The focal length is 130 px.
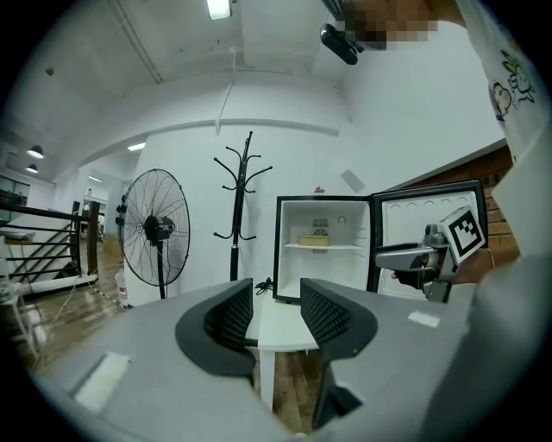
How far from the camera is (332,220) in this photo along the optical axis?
701 mm

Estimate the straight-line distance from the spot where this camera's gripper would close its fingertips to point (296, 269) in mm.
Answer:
655

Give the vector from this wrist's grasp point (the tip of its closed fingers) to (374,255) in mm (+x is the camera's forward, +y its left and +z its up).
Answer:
(92, -168, -12)

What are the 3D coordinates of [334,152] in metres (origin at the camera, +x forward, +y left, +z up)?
(1.150, -0.554, 0.661)

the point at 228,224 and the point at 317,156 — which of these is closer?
the point at 228,224

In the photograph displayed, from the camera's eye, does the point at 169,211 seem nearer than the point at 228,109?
Yes

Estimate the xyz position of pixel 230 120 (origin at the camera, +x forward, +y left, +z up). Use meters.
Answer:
(1.065, 0.468, 0.975)

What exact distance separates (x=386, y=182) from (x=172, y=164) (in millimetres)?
1881

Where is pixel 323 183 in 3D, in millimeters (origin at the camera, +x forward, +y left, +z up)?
(1092, -394, 314)

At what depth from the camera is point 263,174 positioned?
106.4cm

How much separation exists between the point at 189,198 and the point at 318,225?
3.445ft

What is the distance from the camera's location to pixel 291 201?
0.56m

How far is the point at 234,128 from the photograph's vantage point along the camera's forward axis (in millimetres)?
1101

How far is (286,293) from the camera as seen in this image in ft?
1.73

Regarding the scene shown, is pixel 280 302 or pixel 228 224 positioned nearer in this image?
pixel 280 302

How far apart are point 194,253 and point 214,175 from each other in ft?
2.22

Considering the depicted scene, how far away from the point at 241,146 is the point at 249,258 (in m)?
0.99

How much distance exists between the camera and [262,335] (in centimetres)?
32.8

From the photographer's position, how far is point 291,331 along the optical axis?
1.153 feet

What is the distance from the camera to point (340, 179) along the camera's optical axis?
3.647 feet

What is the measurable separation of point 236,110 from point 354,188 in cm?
139.6

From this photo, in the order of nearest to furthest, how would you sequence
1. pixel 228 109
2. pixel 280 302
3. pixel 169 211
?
pixel 280 302 → pixel 169 211 → pixel 228 109

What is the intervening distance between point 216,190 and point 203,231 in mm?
356

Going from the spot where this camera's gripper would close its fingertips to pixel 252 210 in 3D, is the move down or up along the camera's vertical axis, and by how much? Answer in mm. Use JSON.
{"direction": "up", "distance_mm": 124}

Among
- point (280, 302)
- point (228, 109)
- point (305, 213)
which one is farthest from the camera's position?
point (228, 109)

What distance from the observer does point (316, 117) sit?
113.3 cm

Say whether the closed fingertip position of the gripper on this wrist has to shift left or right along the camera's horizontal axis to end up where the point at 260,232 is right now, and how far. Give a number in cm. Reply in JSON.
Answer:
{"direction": "left", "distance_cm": 14.8}
